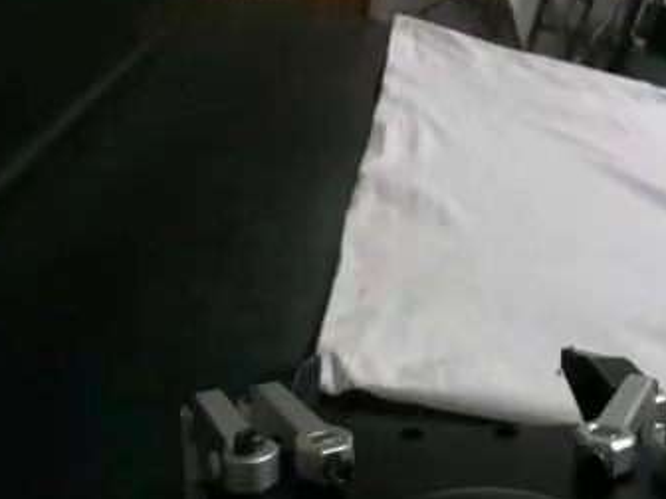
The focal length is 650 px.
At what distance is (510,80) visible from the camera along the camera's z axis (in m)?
0.549

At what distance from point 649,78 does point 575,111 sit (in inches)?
119.40

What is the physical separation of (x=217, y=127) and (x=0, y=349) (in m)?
0.197

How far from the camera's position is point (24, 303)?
277mm

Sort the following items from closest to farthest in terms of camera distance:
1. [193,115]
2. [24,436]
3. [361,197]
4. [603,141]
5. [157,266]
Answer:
[24,436] < [157,266] < [361,197] < [193,115] < [603,141]

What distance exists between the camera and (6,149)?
361 mm

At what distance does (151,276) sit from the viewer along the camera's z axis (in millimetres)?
299

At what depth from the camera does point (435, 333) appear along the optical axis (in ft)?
0.958

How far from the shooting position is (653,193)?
431mm

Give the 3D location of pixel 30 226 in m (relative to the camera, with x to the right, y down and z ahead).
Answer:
(-0.135, -0.011, 0.314)

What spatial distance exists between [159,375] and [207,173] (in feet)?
0.472

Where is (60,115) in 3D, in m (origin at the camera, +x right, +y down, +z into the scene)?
(-0.156, -0.078, 0.396)

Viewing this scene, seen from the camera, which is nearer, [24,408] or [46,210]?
[24,408]

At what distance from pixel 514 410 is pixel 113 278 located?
0.178 metres

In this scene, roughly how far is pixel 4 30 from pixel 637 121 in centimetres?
49.1

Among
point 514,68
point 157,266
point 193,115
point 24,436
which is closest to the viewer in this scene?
point 24,436

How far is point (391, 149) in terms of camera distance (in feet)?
1.380

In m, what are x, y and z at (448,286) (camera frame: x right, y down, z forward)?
(0.058, 0.018, 0.321)

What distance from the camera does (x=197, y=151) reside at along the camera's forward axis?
387 millimetres

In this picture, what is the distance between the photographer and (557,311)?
12.44 inches

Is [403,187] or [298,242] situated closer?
[298,242]

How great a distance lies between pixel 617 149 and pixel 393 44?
0.216m

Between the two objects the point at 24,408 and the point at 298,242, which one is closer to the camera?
the point at 24,408
